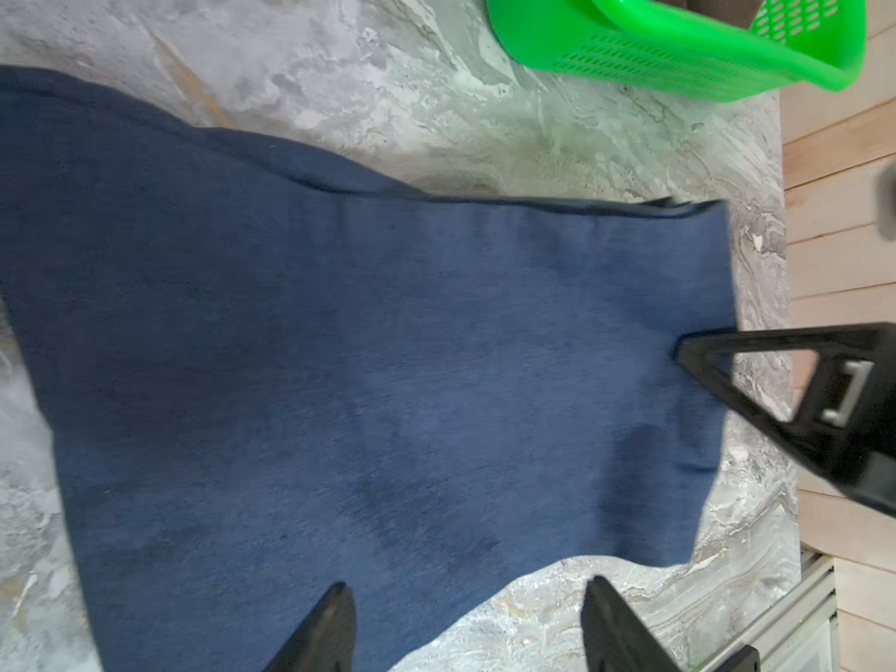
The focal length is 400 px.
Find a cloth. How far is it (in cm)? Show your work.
Location: (357, 380)
Opposite edges: (34, 388), (716, 466)
Size in pixels = √((716 - 34)² + (466 - 388)²) = 686 px
Physical size ≈ 31.5 cm
Distance = focal length · physical size / size in pixels = 400 · 31.5 / 686 = 18.4 cm
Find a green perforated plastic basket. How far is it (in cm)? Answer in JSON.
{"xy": [621, 48], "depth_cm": 25.7}
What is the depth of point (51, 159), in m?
0.15
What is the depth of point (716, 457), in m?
0.22
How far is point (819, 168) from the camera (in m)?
0.52
